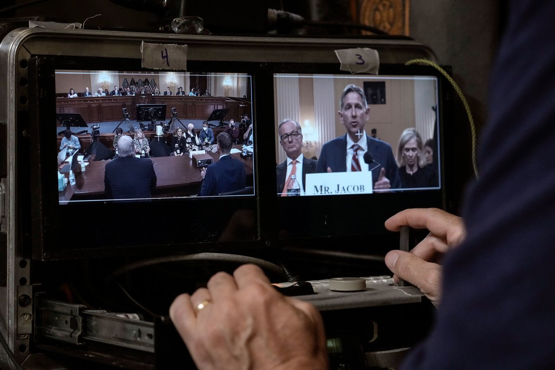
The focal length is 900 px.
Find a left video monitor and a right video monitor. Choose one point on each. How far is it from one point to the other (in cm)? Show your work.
Left video monitor: pixel (154, 134), depth ~ 85.9 cm
Right video monitor: pixel (355, 134), depth ~ 92.6 cm
Difference in the image plane ~ 19.8 cm
Depth difference = 92.6 - 85.9 = 6.7 cm
Straight-line distance = sqrt(difference in the image plane**2 + depth difference**2) = sqrt(19.8**2 + 6.7**2) = 20.9 cm
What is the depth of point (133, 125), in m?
0.851
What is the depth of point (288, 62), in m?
0.904
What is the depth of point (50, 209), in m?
0.815
